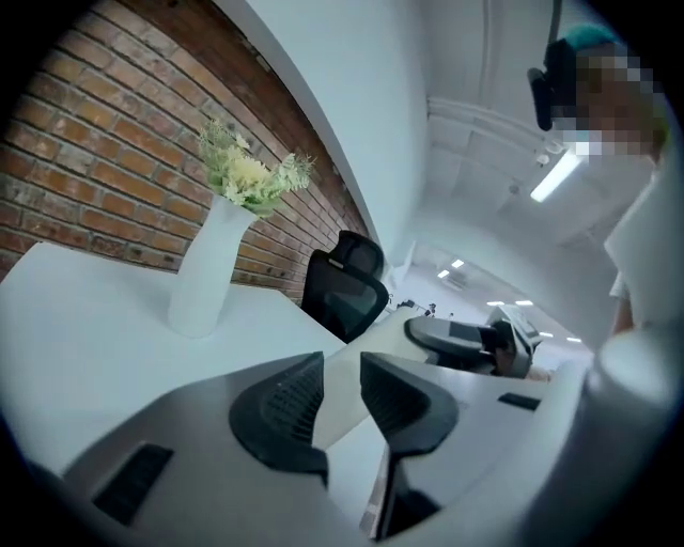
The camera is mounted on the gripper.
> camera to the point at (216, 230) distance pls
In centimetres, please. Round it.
20 centimetres
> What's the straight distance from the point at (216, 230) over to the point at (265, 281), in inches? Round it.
25 inches
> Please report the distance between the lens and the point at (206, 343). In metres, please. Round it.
0.22 metres
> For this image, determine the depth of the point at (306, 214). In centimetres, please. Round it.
82 centimetres
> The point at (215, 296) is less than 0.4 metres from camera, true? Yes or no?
yes
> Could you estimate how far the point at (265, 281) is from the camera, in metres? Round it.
0.80 metres
